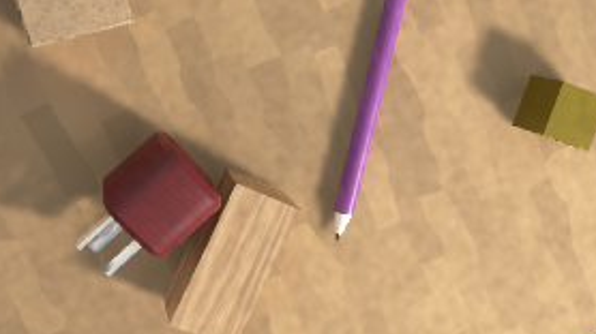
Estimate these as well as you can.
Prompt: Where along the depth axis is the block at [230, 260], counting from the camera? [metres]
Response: 0.244

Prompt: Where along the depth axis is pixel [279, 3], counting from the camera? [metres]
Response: 0.251

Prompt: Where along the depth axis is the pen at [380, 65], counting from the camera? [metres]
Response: 0.258

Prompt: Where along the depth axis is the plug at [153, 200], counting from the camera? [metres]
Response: 0.219

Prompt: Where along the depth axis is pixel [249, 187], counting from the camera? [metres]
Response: 0.243

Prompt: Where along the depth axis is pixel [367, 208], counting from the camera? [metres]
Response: 0.278

